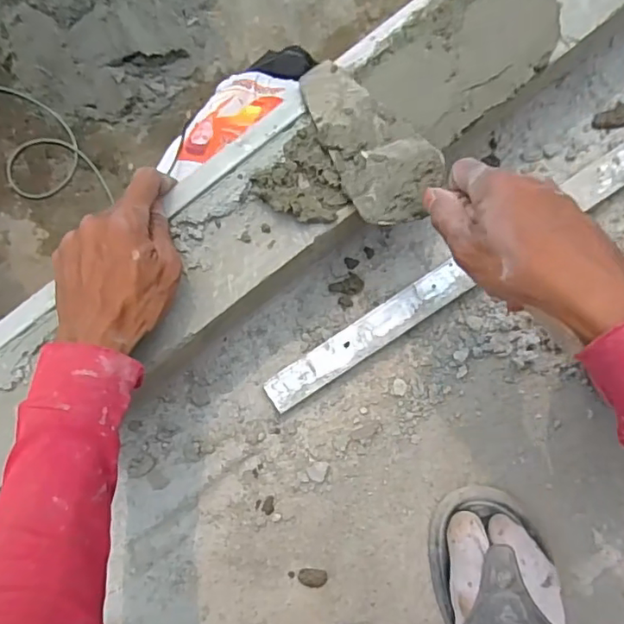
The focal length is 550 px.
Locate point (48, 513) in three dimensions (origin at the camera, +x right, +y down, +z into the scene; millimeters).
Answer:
(-152, 117, 295)

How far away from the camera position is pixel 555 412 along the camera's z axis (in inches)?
21.28

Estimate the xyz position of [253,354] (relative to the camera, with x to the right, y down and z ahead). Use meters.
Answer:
(-0.059, 0.045, 0.528)

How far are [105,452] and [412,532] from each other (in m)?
0.318

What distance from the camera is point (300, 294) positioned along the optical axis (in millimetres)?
539

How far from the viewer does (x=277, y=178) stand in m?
0.445

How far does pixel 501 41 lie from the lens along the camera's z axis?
0.469 m

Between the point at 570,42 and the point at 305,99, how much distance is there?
0.221 metres

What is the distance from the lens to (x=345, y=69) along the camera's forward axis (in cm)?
45.7

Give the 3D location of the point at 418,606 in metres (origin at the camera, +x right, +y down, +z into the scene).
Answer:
(0.102, 0.289, 0.508)

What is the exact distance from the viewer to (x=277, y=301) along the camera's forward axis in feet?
1.758

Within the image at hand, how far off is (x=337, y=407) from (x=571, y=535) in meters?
0.261

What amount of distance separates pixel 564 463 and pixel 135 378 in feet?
1.371

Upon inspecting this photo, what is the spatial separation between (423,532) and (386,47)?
16.75 inches

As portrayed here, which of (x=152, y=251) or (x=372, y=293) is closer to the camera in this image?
(x=152, y=251)

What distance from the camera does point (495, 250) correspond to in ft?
1.095

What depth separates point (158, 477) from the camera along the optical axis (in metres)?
0.503

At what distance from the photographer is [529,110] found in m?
0.574

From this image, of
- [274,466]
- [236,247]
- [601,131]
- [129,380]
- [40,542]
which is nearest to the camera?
[40,542]

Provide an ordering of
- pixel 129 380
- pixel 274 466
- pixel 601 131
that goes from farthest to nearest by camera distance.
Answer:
pixel 601 131 → pixel 274 466 → pixel 129 380

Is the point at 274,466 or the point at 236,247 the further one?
the point at 274,466

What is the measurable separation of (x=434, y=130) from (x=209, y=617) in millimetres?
473

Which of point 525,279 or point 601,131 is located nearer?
point 525,279
